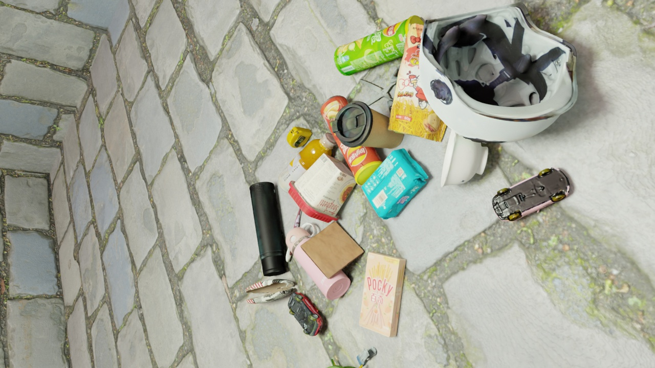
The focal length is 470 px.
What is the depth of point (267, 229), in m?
1.210
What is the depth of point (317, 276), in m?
1.056
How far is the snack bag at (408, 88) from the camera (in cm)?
90.2
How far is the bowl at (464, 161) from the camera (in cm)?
82.7
